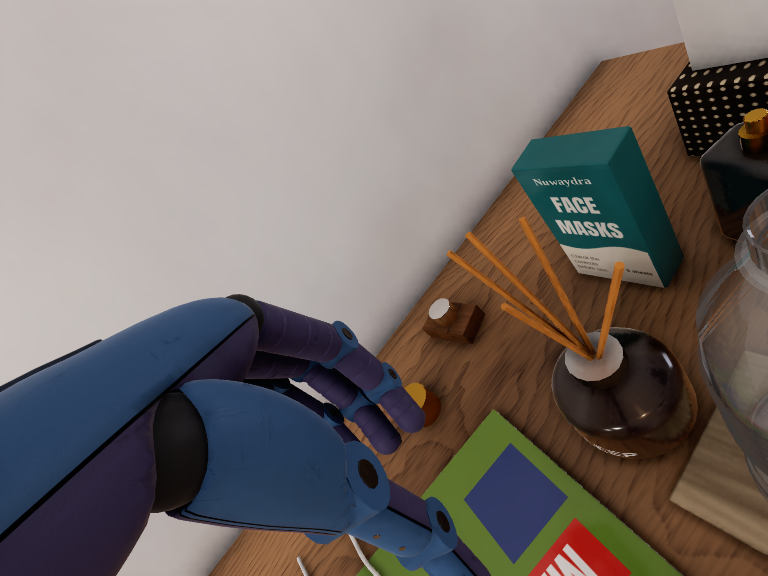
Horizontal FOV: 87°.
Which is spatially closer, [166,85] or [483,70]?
[166,85]

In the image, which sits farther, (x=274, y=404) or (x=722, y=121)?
(x=722, y=121)

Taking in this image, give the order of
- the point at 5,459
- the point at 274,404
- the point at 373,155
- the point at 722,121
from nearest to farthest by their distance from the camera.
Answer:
1. the point at 5,459
2. the point at 274,404
3. the point at 722,121
4. the point at 373,155

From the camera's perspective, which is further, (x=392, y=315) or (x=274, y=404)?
(x=392, y=315)

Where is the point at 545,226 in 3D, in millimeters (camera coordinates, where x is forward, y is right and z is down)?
(408, 162, -62)

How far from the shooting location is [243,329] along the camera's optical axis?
11.3cm

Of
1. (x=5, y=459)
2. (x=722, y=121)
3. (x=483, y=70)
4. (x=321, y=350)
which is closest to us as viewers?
(x=5, y=459)

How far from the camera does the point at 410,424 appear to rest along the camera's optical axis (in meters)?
0.188

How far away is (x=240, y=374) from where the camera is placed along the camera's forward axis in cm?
11.0

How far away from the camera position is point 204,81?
32.2 cm

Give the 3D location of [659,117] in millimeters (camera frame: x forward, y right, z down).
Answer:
(392, 266, -165)

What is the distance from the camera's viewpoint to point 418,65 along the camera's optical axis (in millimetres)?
402

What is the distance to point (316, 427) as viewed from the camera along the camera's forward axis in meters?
0.099

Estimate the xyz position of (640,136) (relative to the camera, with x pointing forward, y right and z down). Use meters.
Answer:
(0.394, 0.249, -0.147)

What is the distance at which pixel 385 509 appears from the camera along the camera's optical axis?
0.385 feet

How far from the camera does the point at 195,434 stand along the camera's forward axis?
3.06 inches

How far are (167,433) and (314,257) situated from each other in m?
0.335

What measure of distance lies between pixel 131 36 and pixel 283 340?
290 mm

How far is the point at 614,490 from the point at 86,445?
275 millimetres

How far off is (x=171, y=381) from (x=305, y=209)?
0.319 metres

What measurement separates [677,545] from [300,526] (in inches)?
8.68

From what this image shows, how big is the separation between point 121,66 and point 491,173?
0.370m

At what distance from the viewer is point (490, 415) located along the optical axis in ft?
1.041
